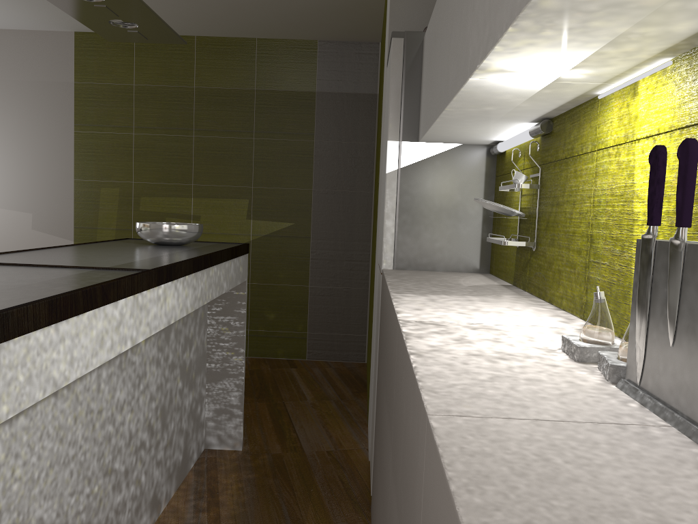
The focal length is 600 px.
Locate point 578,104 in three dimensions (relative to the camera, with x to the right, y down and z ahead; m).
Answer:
(0.60, -0.41, 1.58)

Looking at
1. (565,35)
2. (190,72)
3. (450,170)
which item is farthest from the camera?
(190,72)

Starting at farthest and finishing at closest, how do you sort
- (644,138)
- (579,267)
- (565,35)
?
(579,267), (644,138), (565,35)

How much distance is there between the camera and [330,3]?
4.18 meters

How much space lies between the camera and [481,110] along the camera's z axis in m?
1.74

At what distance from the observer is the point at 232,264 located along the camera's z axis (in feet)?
9.40

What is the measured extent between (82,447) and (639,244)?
165 centimetres

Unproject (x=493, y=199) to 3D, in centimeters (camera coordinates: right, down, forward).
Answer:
(62, -27, 258)

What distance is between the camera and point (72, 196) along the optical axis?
208 inches

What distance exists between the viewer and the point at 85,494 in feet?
6.09

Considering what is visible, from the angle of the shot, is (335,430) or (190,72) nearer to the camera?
(335,430)

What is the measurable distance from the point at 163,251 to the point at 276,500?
48.8 inches

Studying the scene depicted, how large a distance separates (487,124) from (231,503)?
1962mm

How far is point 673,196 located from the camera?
108 centimetres

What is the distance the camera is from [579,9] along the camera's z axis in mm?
866

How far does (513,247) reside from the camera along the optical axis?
221 cm

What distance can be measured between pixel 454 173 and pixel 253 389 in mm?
2530

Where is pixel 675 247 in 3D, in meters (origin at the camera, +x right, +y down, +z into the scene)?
(0.42, -0.02, 0.77)

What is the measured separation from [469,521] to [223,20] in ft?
15.7

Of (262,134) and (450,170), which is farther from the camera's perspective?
(262,134)

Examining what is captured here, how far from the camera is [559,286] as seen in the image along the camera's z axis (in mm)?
1682

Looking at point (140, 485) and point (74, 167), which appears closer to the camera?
point (140, 485)

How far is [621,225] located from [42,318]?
1.19 meters
